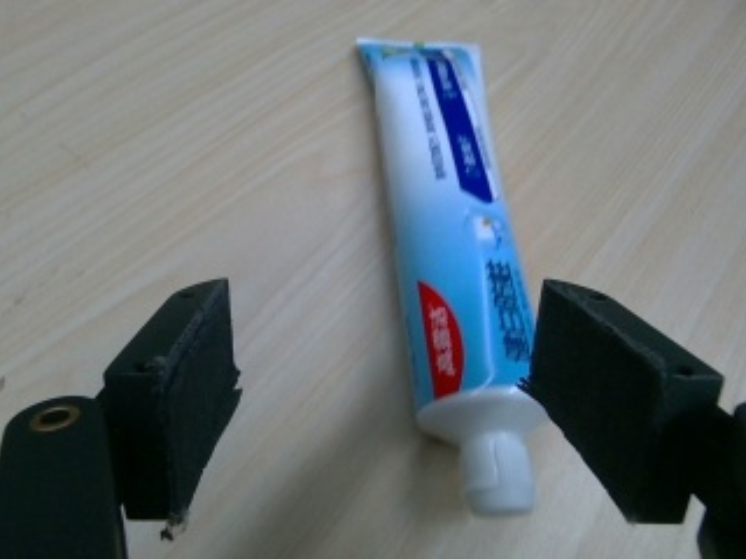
Query: If you measured from the camera, would the toothpaste tube @ (462, 287) or the cap @ (500, 490) be closer? Use a full sentence.
Result: Of the two, the toothpaste tube @ (462, 287) and the cap @ (500, 490), the one nearest the camera is the cap.
Query: In the actual world, the toothpaste tube @ (462, 287) is how far from the cap @ (500, 490), in inches? Roughly is fine. Use a full sentence.
Result: The straight-line distance between the toothpaste tube @ (462, 287) and the cap @ (500, 490) is 2 inches.
